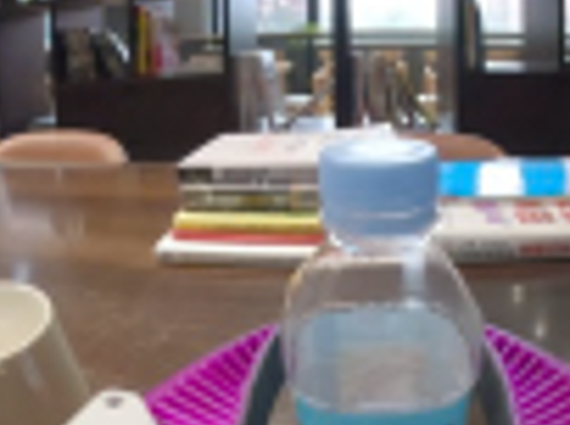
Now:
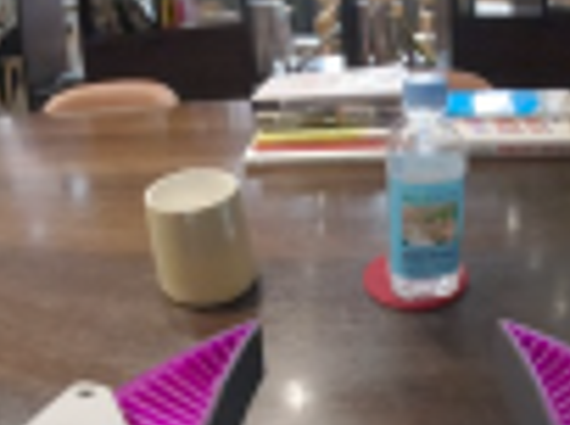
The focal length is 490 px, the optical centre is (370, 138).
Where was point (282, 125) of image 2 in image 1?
[213, 205]
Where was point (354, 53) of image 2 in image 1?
[346, 111]
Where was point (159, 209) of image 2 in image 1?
out of view
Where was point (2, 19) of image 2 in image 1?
out of view
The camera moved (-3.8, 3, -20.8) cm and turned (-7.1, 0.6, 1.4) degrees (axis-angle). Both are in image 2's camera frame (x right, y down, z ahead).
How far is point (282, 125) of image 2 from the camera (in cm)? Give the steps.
In image 1: (213, 205)
Lens distortion: too large to triangulate
Depth by eye: about 69.0 cm
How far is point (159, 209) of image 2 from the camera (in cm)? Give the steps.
In image 1: out of view, so can't triangulate
Depth by eye: about 34.6 cm
